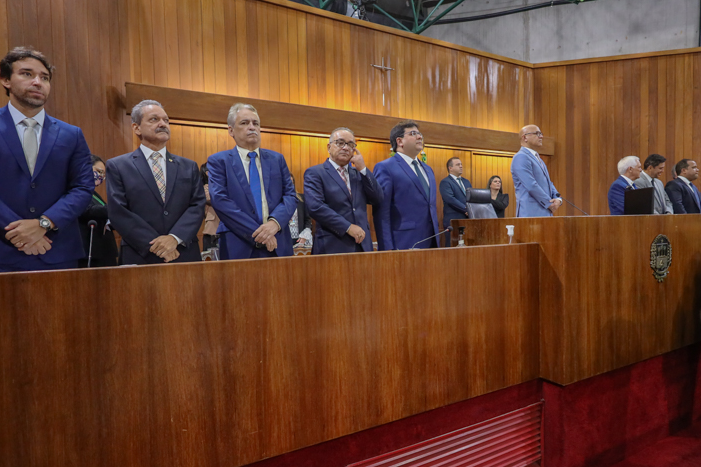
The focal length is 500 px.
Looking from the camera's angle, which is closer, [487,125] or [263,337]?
[263,337]

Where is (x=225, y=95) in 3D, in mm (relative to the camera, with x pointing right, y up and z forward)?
(-1044, 1152, 4260)

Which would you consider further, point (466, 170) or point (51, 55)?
point (466, 170)

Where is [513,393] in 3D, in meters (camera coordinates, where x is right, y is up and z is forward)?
(0.69, -0.68, 2.08)

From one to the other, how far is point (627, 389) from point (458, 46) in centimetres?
457

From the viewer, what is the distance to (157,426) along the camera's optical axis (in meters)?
1.24

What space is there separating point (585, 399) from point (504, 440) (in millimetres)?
434

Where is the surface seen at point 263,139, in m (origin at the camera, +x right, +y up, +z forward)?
(-0.78, 0.85, 4.58)

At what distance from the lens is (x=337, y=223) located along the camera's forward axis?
2438 mm

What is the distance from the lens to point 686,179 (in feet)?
13.6

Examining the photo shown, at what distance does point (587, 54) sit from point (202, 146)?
19.1ft

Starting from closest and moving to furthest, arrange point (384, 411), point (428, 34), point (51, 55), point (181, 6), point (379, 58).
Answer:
1. point (384, 411)
2. point (51, 55)
3. point (181, 6)
4. point (379, 58)
5. point (428, 34)

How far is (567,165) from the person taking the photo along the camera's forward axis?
664cm

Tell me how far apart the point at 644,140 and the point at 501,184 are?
6.12 ft

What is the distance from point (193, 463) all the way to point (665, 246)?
2.37m

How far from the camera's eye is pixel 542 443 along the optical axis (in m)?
2.15

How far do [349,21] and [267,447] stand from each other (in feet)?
15.1

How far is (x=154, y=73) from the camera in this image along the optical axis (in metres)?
3.97

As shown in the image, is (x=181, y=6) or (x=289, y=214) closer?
(x=289, y=214)

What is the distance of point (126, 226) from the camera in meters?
1.87

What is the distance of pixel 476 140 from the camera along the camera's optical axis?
5.93 m

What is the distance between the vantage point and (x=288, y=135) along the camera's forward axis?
4.73 metres

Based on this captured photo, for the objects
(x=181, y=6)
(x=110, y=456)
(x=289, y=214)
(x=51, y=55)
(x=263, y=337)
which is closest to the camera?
(x=110, y=456)
